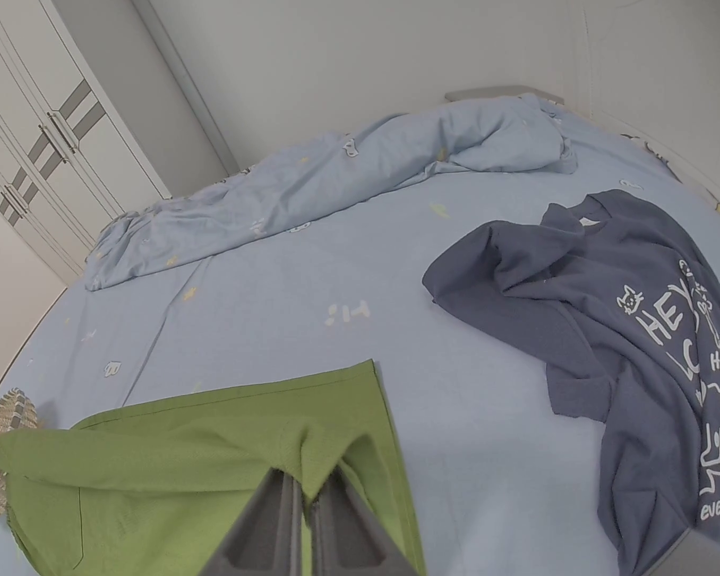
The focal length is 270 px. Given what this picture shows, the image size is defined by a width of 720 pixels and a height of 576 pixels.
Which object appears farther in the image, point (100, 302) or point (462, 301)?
point (100, 302)

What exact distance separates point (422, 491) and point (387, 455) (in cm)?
3.7

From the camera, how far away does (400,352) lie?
0.842 ft

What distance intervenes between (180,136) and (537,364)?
60.22 inches

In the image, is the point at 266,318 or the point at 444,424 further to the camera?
the point at 266,318

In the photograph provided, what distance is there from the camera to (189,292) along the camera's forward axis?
0.431m

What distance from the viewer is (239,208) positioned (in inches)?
20.68

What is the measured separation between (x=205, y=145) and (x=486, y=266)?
5.065ft

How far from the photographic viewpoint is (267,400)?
23.6 cm

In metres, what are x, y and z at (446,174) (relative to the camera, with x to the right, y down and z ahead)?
(0.169, -0.217, 0.517)

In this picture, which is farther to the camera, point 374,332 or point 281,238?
point 281,238

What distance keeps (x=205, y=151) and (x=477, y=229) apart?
1507 mm

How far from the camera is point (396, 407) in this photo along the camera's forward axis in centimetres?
21.7

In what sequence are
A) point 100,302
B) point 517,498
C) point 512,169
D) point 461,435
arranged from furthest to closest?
point 100,302
point 512,169
point 461,435
point 517,498

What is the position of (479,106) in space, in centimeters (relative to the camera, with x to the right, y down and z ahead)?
(25.3, -36.4, 50.3)

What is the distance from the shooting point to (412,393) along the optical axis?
0.224 metres

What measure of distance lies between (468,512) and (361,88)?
1.486 meters

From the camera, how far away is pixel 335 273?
367mm

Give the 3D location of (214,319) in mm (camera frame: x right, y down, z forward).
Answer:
(-206, 43, 354)

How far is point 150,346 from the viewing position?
1.119ft

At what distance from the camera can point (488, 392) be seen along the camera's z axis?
21.1 centimetres

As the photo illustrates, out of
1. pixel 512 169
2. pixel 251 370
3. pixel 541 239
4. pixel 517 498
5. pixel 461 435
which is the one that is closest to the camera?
pixel 517 498

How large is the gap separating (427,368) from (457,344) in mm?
37
